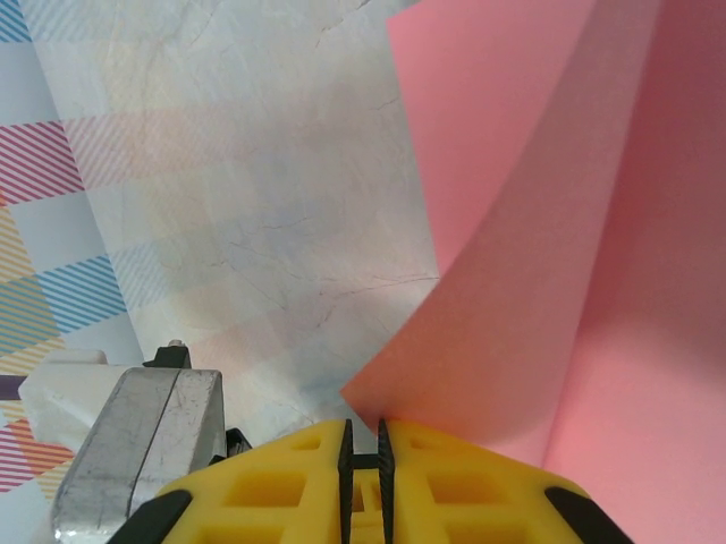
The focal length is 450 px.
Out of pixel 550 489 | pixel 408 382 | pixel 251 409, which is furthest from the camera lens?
pixel 251 409

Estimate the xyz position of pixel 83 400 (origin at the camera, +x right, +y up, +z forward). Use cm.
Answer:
(-6.7, -3.1, 10.8)

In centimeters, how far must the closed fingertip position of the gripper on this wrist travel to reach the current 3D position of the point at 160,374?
5.2

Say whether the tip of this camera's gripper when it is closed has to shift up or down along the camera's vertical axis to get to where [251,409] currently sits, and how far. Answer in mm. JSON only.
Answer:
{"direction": "down", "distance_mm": 62}

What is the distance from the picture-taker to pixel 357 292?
17.0 centimetres

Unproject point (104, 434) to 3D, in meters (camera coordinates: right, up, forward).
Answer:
(-0.053, -0.034, 0.092)

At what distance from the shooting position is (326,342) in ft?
0.66

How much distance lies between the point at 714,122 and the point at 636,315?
0.129 feet

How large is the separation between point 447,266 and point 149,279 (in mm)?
367

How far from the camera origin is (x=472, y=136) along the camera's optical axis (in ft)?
0.36

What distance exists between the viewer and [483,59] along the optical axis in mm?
100

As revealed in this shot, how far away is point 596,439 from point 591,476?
0.01 m

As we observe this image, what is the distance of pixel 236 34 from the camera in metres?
0.17

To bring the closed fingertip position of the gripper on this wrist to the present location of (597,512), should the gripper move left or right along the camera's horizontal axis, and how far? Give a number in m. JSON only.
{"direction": "right", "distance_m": 0.029}

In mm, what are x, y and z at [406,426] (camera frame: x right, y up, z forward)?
(9, -29, 83)

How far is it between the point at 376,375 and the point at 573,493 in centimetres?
3.7

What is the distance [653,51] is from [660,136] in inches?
0.58

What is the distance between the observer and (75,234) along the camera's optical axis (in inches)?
22.30

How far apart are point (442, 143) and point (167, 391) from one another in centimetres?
9.1

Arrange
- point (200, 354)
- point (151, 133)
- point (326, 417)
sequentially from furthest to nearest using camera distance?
point (200, 354) → point (151, 133) → point (326, 417)

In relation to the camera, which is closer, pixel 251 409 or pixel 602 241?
pixel 602 241

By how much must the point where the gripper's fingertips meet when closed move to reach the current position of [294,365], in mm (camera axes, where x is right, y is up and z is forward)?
(-35, -14, 143)

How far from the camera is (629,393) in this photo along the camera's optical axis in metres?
0.10

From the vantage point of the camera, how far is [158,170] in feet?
0.98

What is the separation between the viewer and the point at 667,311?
89 mm

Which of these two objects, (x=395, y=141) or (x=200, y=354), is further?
(x=200, y=354)

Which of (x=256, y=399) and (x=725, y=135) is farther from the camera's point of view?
(x=256, y=399)
